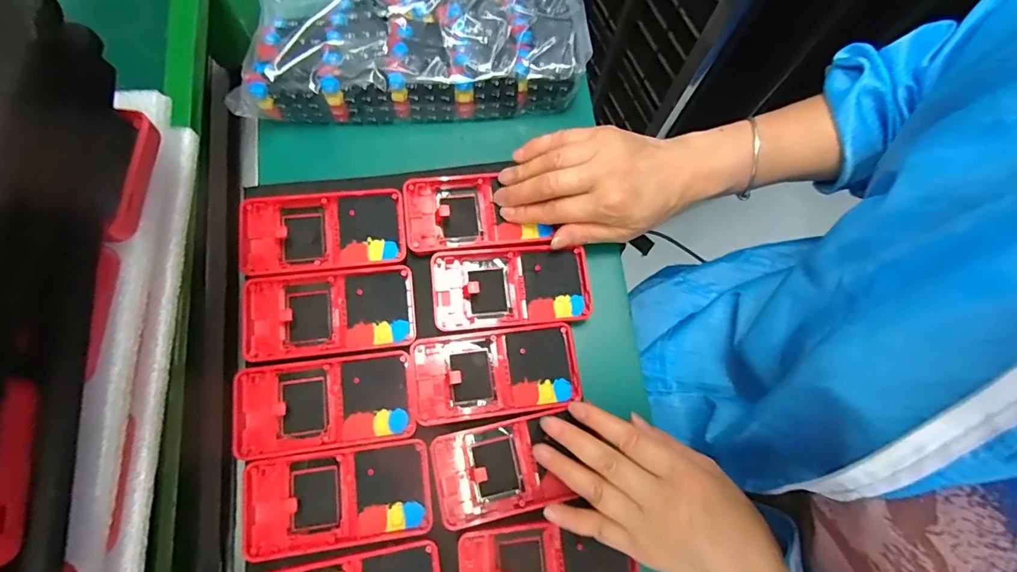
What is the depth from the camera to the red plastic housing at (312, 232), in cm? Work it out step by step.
Edge pixels: (239, 238), (403, 224)
True size across the line of sight ≈ 12.9 cm
Apparent size = √((403 - 239)² + (238 - 224)²) = 165 px
Focal length ≈ 460 px
Depth = focal length · true size / apparent size = 460 · 12.9 / 165 = 36.0 cm
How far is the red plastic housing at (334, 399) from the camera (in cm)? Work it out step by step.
Edge pixels: (233, 416), (409, 394)
True size across the line of sight ≈ 12.7 cm
Apparent size = √((409 - 233)² + (416 - 394)²) = 177 px
Depth = focal length · true size / apparent size = 460 · 12.7 / 177 = 33.0 cm
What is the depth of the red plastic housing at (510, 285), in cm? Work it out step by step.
Edge pixels: (431, 296), (589, 283)
True size across the line of sight ≈ 12.3 cm
Apparent size = √((589 - 431)² + (296 - 283)²) = 159 px
Depth = focal length · true size / apparent size = 460 · 12.3 / 159 = 35.6 cm
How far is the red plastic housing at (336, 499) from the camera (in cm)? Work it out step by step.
Edge pixels: (243, 515), (430, 485)
True size across the line of sight ≈ 12.9 cm
Apparent size = √((430 - 243)² + (515 - 485)²) = 189 px
Depth = focal length · true size / apparent size = 460 · 12.9 / 189 = 31.4 cm
